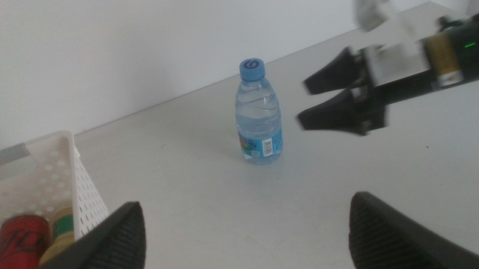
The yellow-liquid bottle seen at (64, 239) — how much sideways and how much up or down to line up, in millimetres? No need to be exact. Left: 199 millimeters, down: 178 millimeters
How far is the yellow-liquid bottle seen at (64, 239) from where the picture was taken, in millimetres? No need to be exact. Approx. 379 millimeters
